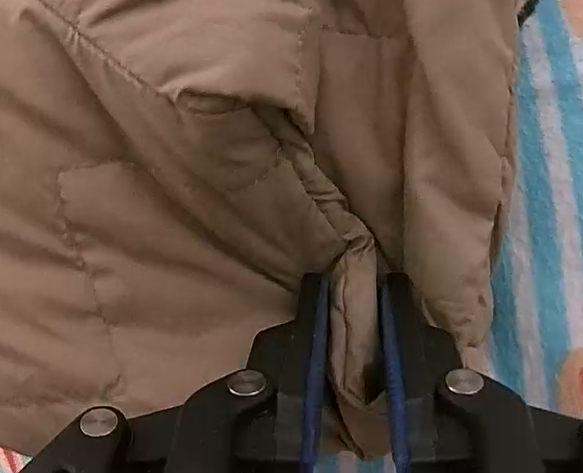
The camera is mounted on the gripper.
**Question:** Judging from the image, how far is the point at (x=147, y=10) from the point at (x=419, y=327) in inches?
**Answer:** 3.3

**Question:** Distance of the point at (x=453, y=452) relative to the point at (x=94, y=249) in inches?
**Answer:** 3.3

**Question:** quick q: the point at (x=147, y=10) under 5 inches from the cam? Return a boolean.
**Answer:** true

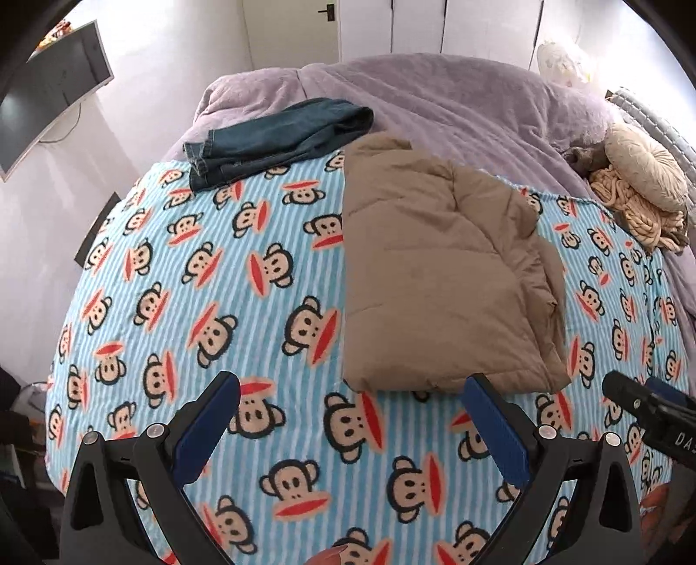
**Question:** Judging from the image, how far is the point at (x=284, y=76) from the point at (x=142, y=391) in inches?
**Answer:** 37.8

**Question:** Distance of the point at (x=400, y=221) relative to the point at (x=477, y=157) in inches?
**Answer:** 18.2

**Question:** quick q: the point at (x=477, y=157) under 10 inches from the cam? Return a boolean.
**Answer:** false

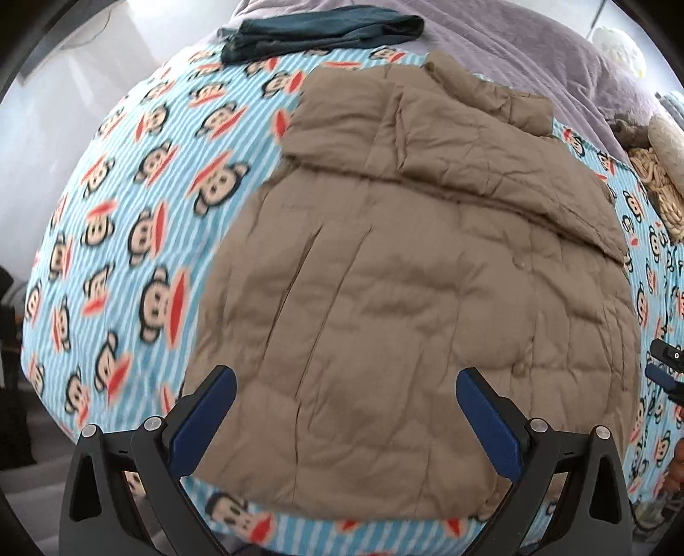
**Question:** Judging from the image, how far is the point at (x=449, y=383) from the point at (x=385, y=120) in inches?
**Answer:** 10.7

**Question:** Distance of the point at (x=268, y=426) relative to the point at (x=312, y=326) in inches?
**Answer:** 3.4

**Question:** quick q: the point at (x=411, y=203) under 3.7 inches from the cam? Return a boolean.
**Answer:** false

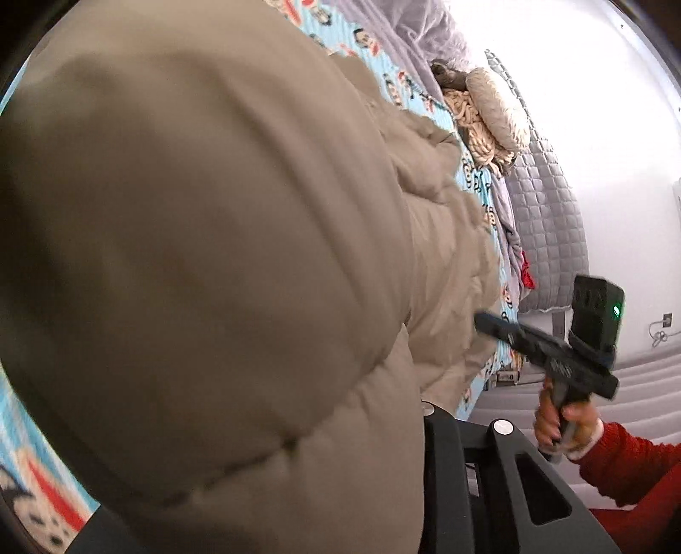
**Question:** Judging from the image, how far is the point at (x=555, y=287) from the point at (x=526, y=287) in inches?
**Answer:** 14.5

**Question:** Distance of the point at (x=486, y=413) relative to the point at (x=530, y=151) in inches?
**Answer:** 51.2

**Question:** quick q: the point at (x=223, y=342) under 1 inch from the cam? Return a boolean.
**Answer:** false

